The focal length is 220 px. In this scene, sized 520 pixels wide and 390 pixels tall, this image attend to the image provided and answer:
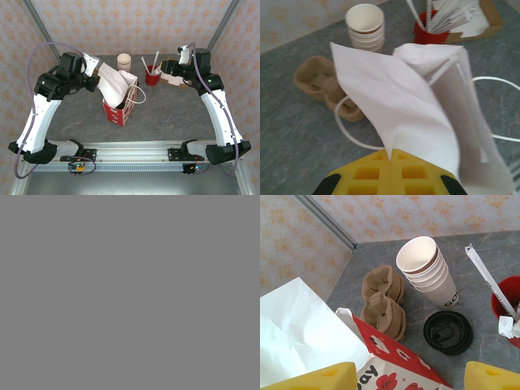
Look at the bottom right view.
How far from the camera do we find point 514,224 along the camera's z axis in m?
0.53

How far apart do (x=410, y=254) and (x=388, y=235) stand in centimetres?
39.7

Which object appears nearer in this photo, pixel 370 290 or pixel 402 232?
pixel 370 290

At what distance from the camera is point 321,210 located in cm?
85.3

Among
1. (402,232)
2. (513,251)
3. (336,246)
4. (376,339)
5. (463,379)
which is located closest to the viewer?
(376,339)

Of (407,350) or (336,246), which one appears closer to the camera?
(407,350)

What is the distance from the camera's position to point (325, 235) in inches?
35.75

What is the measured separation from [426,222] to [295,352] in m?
0.54

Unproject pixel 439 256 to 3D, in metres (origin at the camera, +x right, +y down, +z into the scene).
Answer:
(0.096, -0.070, 0.408)

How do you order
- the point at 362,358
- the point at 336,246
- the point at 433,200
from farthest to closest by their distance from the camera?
the point at 336,246 > the point at 433,200 > the point at 362,358

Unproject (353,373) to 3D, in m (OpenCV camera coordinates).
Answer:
(-0.015, 0.033, 0.090)

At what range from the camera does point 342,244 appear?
970 mm

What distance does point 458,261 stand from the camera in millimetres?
586

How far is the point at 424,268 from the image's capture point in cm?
40.0

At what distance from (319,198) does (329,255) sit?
0.22m

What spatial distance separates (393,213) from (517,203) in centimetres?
36.9

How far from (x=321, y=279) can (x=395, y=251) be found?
1.141 ft

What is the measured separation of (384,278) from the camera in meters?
0.62

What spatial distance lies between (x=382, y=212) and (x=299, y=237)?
33.5 centimetres

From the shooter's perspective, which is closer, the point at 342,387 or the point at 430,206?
the point at 342,387

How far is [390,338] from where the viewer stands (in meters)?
0.42

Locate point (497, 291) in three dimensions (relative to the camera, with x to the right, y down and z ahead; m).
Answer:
(0.182, -0.002, 0.349)

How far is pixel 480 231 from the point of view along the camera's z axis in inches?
23.52
